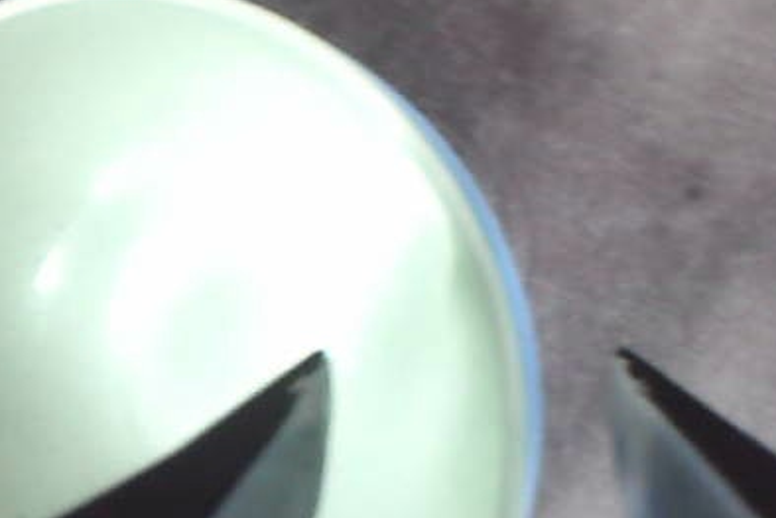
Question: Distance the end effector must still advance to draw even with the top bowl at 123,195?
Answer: I'd say 7 cm.

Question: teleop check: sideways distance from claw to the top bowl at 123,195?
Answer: From here, 8 cm left.

